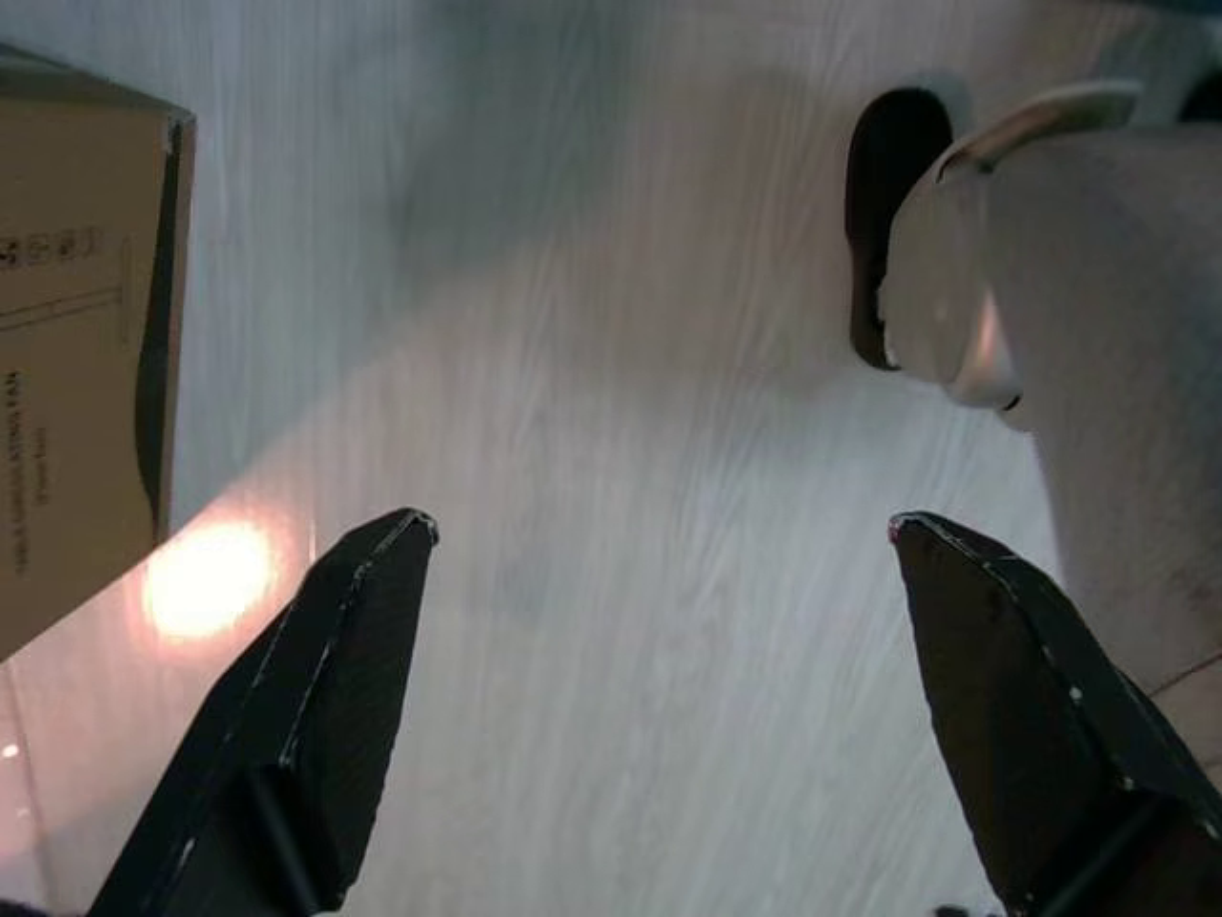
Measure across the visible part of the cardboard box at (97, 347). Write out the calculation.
Real span ≈ 40.5 cm
Edges: (97, 79), (97, 593)
Span in the image = 593 - 79 = 514 px
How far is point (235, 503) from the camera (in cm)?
70.0
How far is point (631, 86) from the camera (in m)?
0.530
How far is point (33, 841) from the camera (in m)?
0.923
